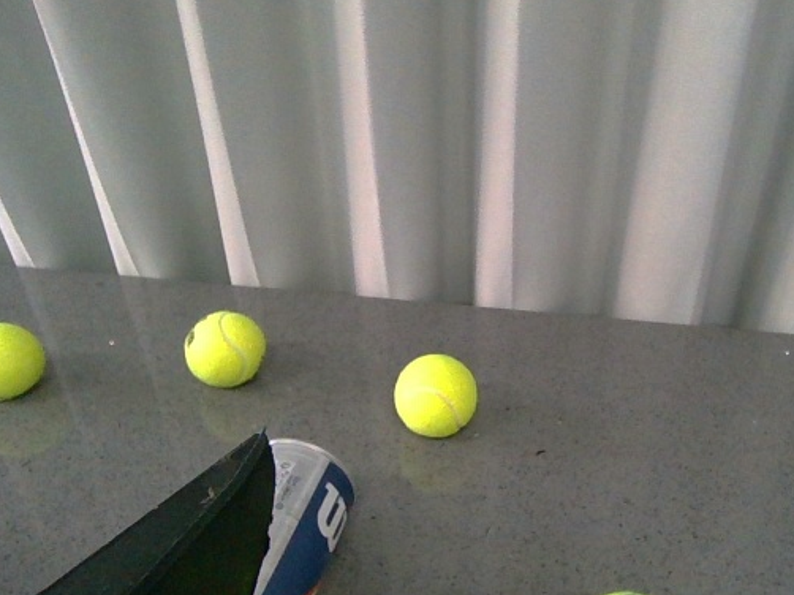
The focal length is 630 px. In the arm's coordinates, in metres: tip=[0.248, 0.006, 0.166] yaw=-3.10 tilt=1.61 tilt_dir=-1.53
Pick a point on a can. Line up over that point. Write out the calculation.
Can: at (293, 559)
Going straight down, the gripper lands: below the picture
Error right in the picture ≈ -0.110 m
Error up in the picture ≈ 0.159 m
Picture right, in the arm's axes = (cos(yaw), sin(yaw)) = (cos(-3.10), sin(-3.10)) = (-0.999, -0.042)
Picture up, in the arm's axes = (-sin(yaw), cos(yaw)) = (0.042, -0.999)
Move = error right * picture right + error up * picture up = -0.110 * (-0.999, -0.042) + 0.159 * (0.042, -0.999) = (0.117, -0.154) m
Target = tip + move = (0.248, 0.006) + (0.117, -0.154) = (0.365, -0.148) m
Length of the move = sqrt(0.117^2 + (-0.154)^2) = 0.193 m
Lined up before the move (within 0.02 m)? 0.193 >= 0.02, so no
